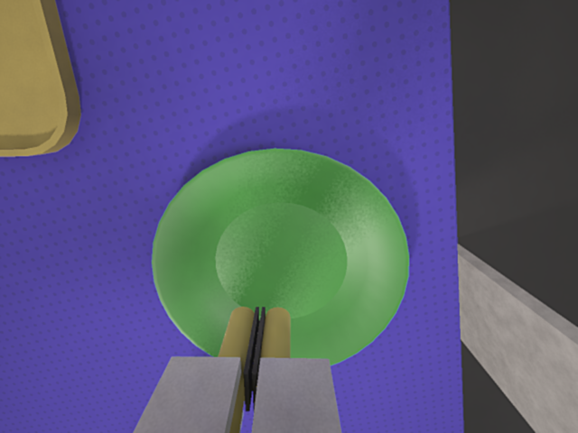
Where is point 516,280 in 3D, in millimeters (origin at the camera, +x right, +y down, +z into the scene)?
(1146, 326, 1313)

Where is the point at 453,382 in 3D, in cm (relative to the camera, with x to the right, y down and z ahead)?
(16.7, 16.9, 26.4)

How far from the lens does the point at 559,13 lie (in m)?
0.947

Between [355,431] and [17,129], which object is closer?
[17,129]

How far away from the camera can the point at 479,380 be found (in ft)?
5.035

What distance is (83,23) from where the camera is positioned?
0.541 ft

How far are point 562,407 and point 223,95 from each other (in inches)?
47.13

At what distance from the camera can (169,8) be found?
16.2cm

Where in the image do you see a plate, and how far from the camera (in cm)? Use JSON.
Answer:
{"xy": [282, 252], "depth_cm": 21.2}

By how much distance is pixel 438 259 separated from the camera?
0.717 feet

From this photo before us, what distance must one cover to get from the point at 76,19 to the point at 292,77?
0.460 feet

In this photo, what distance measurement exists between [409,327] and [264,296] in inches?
5.45

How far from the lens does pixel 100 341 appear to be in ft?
0.816

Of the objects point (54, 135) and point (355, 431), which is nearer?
point (54, 135)

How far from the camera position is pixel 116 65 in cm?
17.3

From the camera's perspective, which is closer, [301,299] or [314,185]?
[314,185]

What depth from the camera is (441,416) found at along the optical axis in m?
0.280

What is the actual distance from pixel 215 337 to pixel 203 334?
0.035ft
